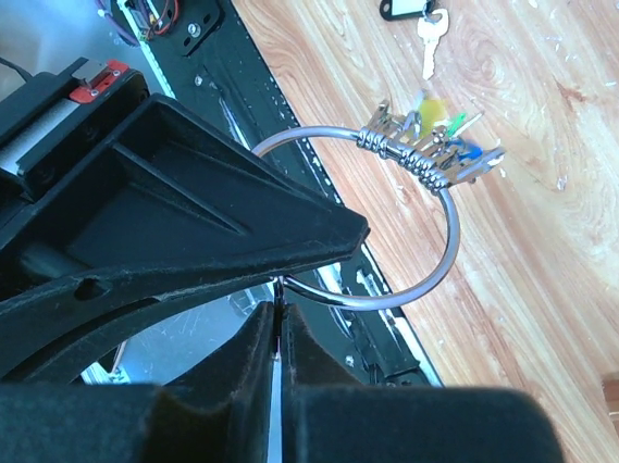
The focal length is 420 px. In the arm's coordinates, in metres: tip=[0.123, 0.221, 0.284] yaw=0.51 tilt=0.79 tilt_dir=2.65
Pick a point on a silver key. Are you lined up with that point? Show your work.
Silver key: at (432, 27)
Going straight down, the gripper lands at: (434, 220)
Gap right in the image ≈ -0.011 m
Gap up in the image ≈ 0.162 m
Image right, in the arm's axes = (cos(yaw), sin(yaw)) = (cos(0.51), sin(0.51)) = (0.873, 0.488)
Image up, in the arm's axes = (-sin(yaw), cos(yaw)) = (-0.488, 0.873)
Move = gap right × image right + gap up × image up = -0.011 × (0.873, 0.488) + 0.162 × (-0.488, 0.873) = (-0.089, 0.136) m
Goal = tip + move = (0.123, 0.221) + (-0.089, 0.136) = (0.034, 0.357) m
Length of the move = √((-0.089)² + 0.136²) = 0.163 m
Lined up (within 0.02 m)? 0.163 ≥ 0.02, so no
